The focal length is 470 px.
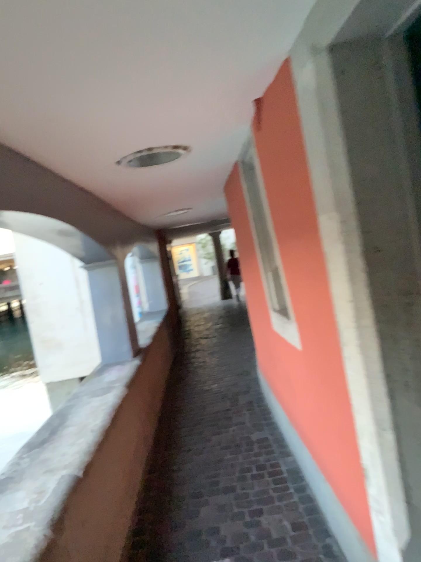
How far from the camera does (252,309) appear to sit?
11.5 feet

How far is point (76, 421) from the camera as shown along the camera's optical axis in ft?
8.39

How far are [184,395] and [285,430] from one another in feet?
6.04

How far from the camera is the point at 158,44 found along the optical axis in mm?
1240

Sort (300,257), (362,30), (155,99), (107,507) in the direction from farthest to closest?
(107,507) → (300,257) → (155,99) → (362,30)

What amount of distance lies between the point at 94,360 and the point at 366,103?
3.35m

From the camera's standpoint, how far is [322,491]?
7.10 ft

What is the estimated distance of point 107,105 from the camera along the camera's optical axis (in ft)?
5.36

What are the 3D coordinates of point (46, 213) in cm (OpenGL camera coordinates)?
(-81, 31, -235)

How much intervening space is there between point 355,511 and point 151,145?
181cm

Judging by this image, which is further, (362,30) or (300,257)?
(300,257)

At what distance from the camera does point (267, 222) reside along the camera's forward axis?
2.83m

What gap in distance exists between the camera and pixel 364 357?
1.41 m

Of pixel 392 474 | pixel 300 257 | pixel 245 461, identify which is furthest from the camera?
pixel 245 461

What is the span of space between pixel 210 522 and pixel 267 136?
194 centimetres

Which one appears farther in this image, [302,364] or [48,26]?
[302,364]

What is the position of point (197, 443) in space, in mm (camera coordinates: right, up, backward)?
(-89, -1234, -3465)

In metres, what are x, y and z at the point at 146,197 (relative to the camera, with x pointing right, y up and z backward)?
(-0.54, 0.66, -4.05)

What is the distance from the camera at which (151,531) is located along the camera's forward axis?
2477 mm

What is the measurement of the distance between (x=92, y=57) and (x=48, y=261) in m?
2.50

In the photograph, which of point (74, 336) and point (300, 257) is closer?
point (300, 257)

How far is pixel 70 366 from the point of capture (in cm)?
389

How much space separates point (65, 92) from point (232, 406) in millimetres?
3237
